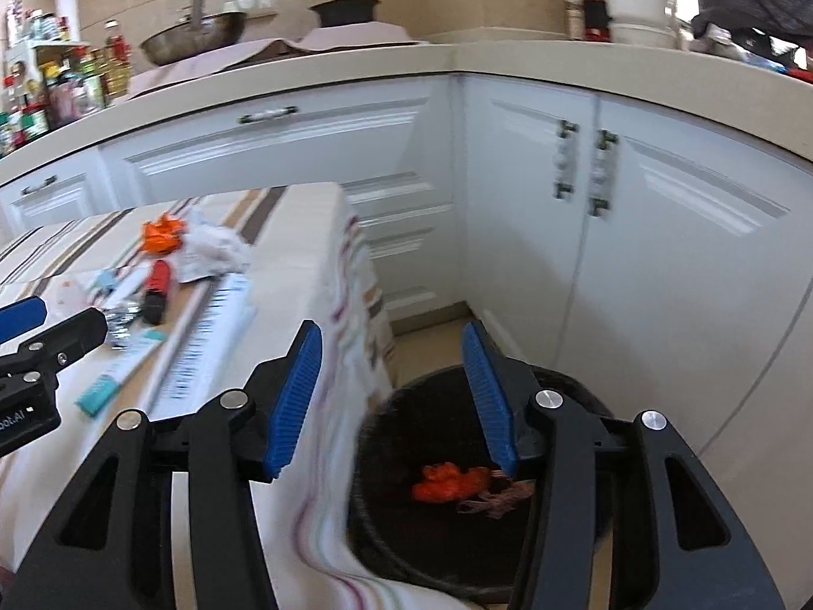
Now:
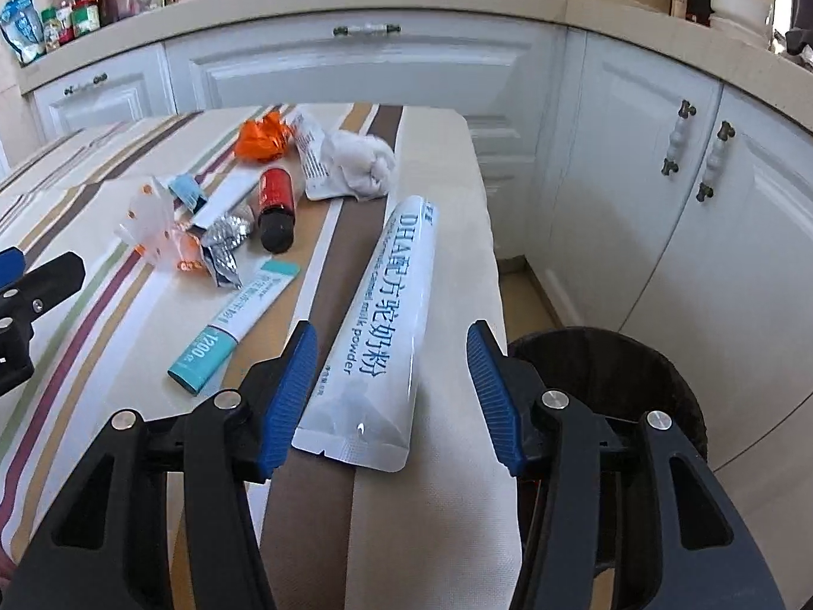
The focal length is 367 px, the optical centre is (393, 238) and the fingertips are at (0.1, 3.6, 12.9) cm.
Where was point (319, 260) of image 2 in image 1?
[180, 328]
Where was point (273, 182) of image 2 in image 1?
[156, 272]
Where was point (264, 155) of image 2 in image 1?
[161, 249]
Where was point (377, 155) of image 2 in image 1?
[223, 243]
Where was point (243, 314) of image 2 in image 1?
[123, 366]
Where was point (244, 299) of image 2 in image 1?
[126, 357]
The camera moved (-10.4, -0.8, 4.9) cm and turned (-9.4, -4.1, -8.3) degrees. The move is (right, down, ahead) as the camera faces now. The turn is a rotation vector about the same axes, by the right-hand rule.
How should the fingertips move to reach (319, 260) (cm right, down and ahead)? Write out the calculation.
Same point in image 1: (180, 328)
Lens distortion: too large to triangulate
Depth ≈ 19.9 cm
Right of the camera = (x - centre x) * depth / focal length = (319 - 393) * 19.9 / 367 = -4.0 cm
Down from the camera = (y - centre y) * depth / focal length = (260 - 238) * 19.9 / 367 = 1.2 cm
Offset = (right, down, depth) - fingertips = (-4.0, 1.2, 19.9) - (0.1, 3.6, 12.9) = (-4.1, -2.4, 7.0) cm
Between the fingers? no
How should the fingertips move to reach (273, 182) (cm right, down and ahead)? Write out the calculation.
Same point in image 1: (156, 272)
Lens distortion: too large to triangulate
Depth ≈ 22.7 cm
Right of the camera ≈ -7.7 cm
Down from the camera ≈ -3.7 cm
Offset = (right, down, depth) - fingertips = (-7.7, -3.7, 22.7) - (0.1, 3.6, 12.9) = (-7.8, -7.3, 9.8) cm
Between the fingers? no
